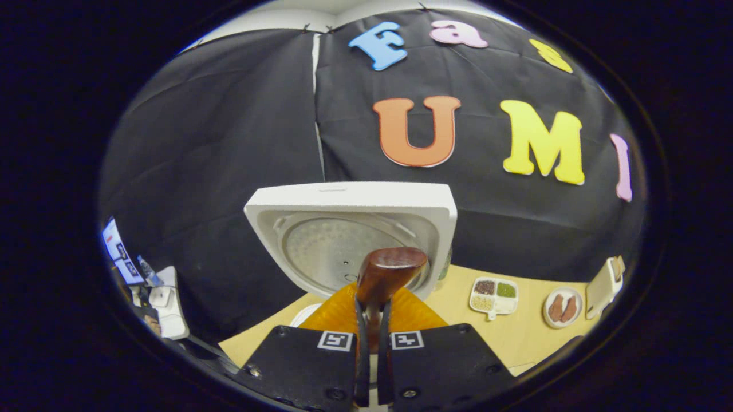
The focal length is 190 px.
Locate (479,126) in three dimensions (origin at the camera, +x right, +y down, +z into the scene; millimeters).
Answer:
(380, -324, 485)

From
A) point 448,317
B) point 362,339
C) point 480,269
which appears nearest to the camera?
point 362,339

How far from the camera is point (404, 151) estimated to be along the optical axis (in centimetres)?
63.8

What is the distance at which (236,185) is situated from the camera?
707 mm

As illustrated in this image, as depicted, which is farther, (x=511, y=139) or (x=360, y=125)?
(x=360, y=125)

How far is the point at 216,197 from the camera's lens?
682 millimetres

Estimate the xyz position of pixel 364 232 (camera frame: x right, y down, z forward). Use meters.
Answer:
(-0.004, 0.027, 0.190)

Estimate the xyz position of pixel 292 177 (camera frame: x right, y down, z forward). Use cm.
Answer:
(-30.2, -14.8, 68.1)

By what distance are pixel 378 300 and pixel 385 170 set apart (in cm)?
65.0

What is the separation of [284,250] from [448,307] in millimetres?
466

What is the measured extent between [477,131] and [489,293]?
60.0cm

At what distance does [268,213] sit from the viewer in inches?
7.52

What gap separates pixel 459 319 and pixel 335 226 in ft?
1.494

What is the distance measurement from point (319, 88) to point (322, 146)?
33.8 centimetres

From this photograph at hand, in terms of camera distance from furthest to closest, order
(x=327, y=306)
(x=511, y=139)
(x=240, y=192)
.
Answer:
1. (x=240, y=192)
2. (x=511, y=139)
3. (x=327, y=306)

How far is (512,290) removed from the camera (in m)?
0.390

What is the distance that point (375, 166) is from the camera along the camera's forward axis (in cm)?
70.8

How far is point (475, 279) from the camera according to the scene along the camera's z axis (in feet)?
1.615

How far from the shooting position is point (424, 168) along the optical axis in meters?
0.632

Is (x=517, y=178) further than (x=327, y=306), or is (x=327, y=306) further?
(x=517, y=178)

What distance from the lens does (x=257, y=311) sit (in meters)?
0.832

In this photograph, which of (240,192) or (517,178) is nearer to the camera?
(517,178)

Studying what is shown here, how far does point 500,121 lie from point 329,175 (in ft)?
2.515
